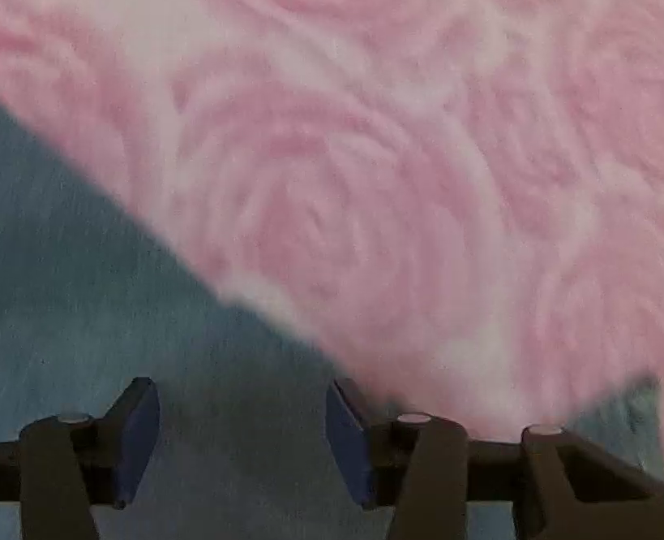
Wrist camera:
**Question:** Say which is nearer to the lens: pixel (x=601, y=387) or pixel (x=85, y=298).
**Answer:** pixel (x=85, y=298)

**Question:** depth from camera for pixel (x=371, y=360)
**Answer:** approximately 21.8 centimeters

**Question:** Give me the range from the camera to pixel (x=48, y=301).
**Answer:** approximately 19.3 centimeters

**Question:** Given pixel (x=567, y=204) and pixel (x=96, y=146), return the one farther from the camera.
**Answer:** pixel (x=567, y=204)

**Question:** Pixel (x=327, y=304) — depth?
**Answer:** approximately 21.6 centimeters

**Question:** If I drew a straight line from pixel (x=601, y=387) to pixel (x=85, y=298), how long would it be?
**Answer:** approximately 21.1 centimeters

